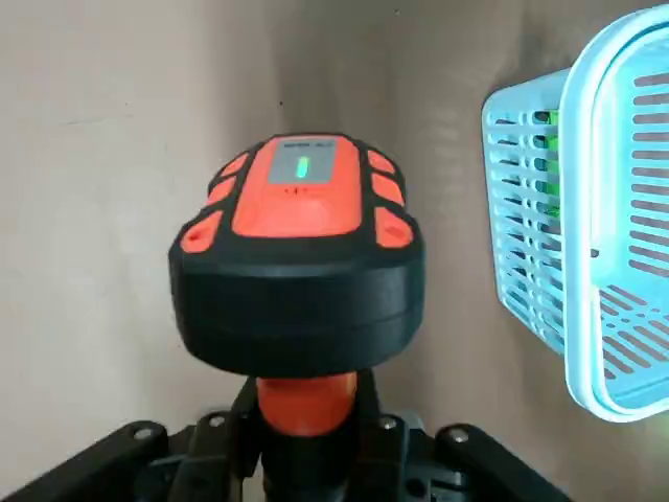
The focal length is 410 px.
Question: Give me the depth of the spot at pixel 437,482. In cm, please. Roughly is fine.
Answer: 10 centimeters

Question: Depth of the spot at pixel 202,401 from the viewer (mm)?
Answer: 462 millimeters

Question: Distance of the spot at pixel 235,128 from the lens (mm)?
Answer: 384 millimeters

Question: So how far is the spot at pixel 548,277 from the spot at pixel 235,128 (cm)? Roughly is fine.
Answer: 33 centimeters

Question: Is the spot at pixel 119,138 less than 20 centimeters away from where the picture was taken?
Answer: No

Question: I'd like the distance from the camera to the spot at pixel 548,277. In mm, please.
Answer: 377 millimeters

